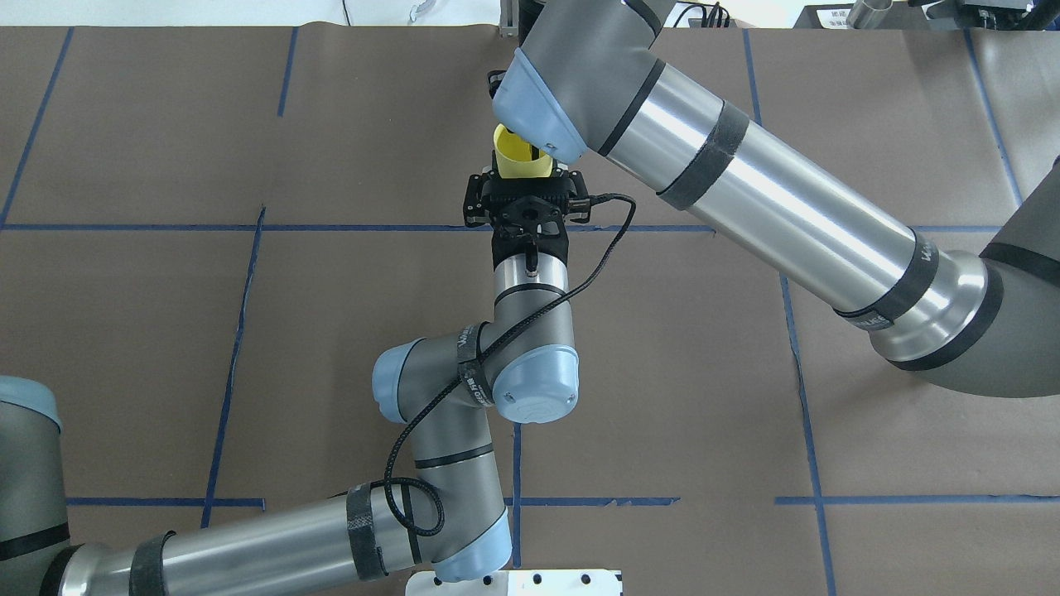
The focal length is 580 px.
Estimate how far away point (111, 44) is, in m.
1.025
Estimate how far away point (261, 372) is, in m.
0.816
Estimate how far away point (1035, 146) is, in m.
0.956
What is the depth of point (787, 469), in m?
0.777
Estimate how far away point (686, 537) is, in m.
0.742
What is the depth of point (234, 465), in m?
0.766
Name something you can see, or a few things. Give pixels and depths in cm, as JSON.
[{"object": "small metal cup", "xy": [864, 14], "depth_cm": 107.7}]
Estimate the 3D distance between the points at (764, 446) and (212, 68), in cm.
107.2
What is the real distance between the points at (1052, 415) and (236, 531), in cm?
101.8
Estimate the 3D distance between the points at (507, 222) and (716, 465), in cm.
46.7
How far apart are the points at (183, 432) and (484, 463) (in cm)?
50.1
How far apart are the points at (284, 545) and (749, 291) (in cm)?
68.7
